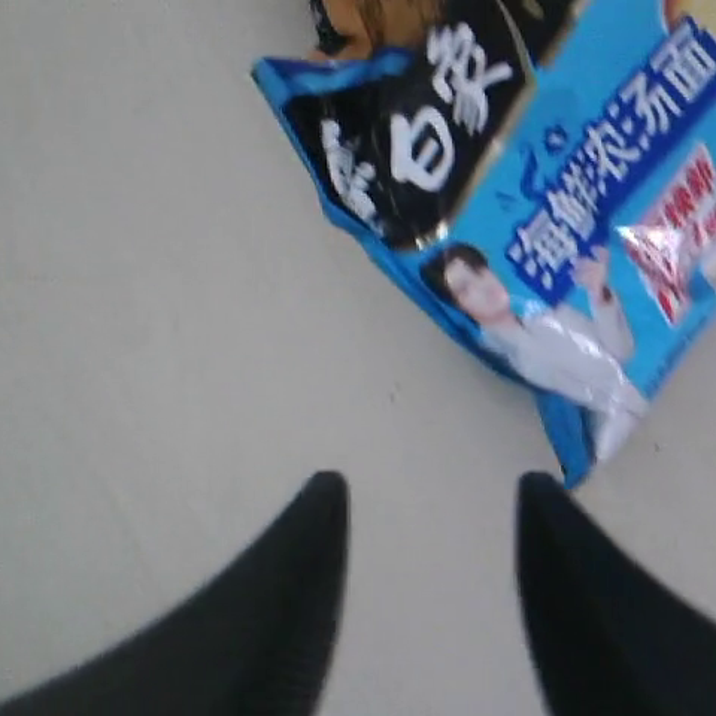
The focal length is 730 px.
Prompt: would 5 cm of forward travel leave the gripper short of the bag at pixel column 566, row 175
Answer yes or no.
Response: yes

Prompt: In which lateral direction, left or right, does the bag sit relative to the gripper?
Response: My answer: right.

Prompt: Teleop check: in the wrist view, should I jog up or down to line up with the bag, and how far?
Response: Jog 4.1 cm up.

